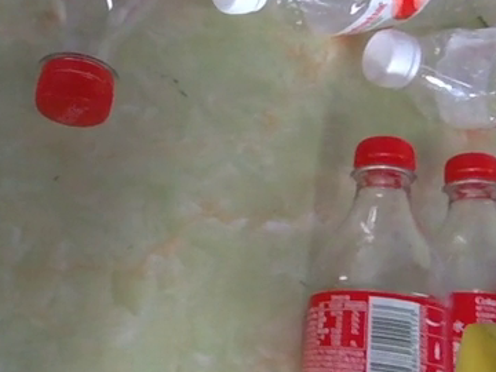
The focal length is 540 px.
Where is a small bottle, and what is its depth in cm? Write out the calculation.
Location: (376, 361)
Endpoints: (309, 304), (446, 315)
Apparent span = sqrt((446 - 309)**2 + (315 - 304)**2) = 137 px
Actual span ~ 5.5 cm
Distance from the camera = focal length * actual span / apparent span = 540 * 5.5 / 137 = 21.7 cm
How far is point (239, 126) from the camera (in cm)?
28.3
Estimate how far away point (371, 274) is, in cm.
23.1
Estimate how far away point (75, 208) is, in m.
0.232
